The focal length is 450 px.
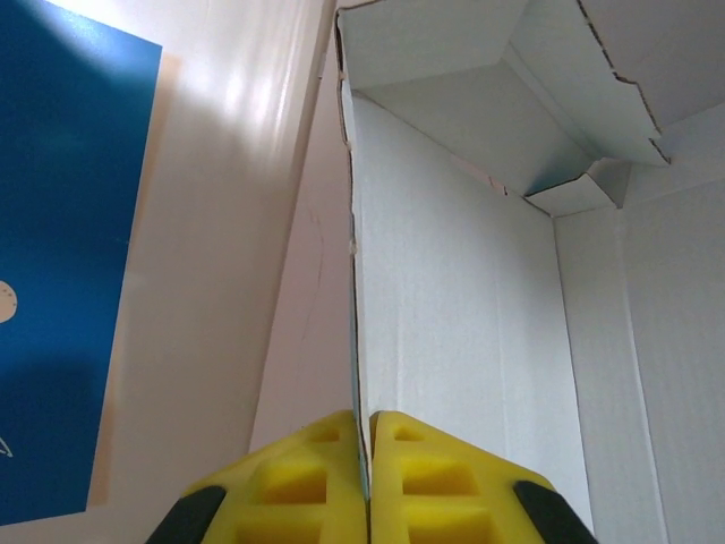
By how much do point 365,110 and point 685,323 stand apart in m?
0.130

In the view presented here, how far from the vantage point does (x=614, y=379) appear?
0.168m

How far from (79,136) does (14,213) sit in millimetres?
77

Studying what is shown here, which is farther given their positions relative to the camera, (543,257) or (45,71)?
(45,71)

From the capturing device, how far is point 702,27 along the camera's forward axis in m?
0.162

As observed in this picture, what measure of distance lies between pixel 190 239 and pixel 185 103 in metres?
0.121

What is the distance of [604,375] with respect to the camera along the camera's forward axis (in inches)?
6.71

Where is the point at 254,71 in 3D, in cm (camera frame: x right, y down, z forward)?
(-10.3, -18.8, 41.9)

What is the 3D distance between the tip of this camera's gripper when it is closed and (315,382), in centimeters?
26.5

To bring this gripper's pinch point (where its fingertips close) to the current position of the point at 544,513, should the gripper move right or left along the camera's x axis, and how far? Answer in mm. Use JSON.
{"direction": "right", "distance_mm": 22}

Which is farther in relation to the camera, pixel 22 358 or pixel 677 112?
pixel 22 358

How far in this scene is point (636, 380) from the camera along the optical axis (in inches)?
6.37

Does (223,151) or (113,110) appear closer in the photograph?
(113,110)

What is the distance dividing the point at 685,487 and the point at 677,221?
0.299ft

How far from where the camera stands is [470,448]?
74mm

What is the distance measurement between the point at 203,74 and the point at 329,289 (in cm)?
22.7

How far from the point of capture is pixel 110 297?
38.7cm

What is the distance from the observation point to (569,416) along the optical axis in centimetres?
17.2

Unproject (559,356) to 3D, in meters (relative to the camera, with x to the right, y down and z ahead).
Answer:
(0.078, 0.034, 0.176)

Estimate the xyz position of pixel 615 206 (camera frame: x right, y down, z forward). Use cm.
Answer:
(9.8, -2.5, 17.2)

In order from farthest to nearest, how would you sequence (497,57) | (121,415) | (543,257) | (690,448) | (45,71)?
(121,415) → (45,71) → (543,257) → (690,448) → (497,57)

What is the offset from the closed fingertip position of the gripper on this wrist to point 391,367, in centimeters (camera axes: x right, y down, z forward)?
(0.6, -0.8, 3.1)

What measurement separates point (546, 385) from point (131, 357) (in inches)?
14.60

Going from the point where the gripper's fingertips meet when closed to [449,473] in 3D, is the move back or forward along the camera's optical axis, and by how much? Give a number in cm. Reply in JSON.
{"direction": "back", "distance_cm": 2.2}

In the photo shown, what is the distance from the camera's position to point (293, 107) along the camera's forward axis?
0.446 meters

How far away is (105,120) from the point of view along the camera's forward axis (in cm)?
36.1

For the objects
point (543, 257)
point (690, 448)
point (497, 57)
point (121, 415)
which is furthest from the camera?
point (121, 415)
